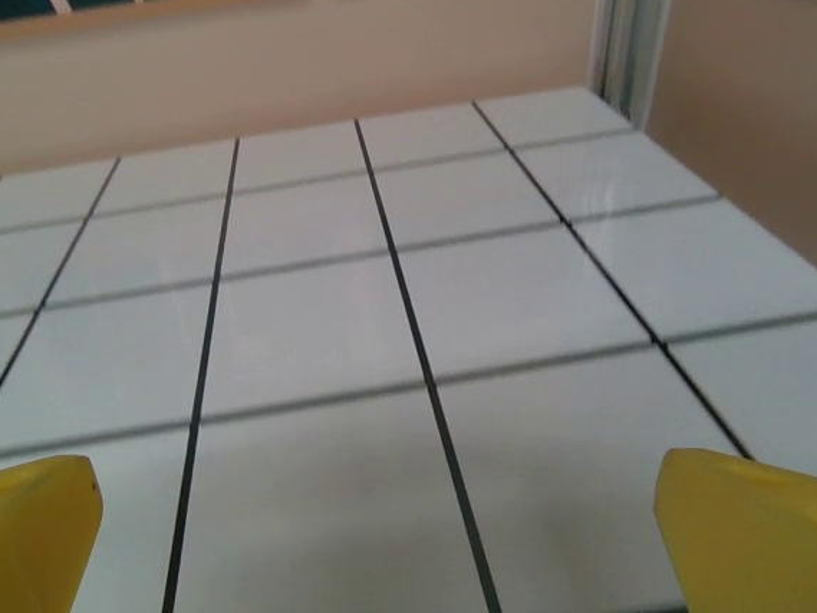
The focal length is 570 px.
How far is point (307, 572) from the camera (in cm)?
18.2
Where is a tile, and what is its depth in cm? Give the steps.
Position in the image: (325, 511)
Opposite edges: (190, 502), (455, 502)
Size in the image = 455 - 190 = 265 px
True size: about 9.6 cm
Distance from the camera = focal length * true size / size in the image = 570 * 9.6 / 265 = 20.6 cm
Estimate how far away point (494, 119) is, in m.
0.45
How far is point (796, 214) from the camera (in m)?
0.33
